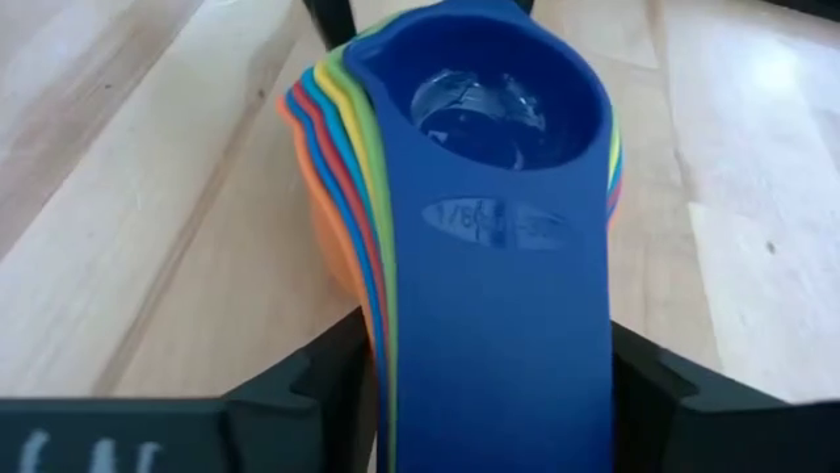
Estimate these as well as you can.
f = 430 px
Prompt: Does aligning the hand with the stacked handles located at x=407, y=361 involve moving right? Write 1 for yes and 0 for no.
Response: 0

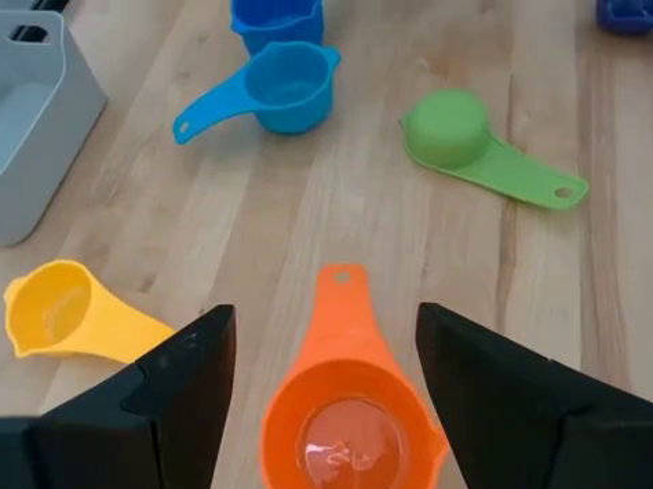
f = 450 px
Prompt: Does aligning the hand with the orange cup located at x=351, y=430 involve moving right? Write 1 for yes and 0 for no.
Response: 1

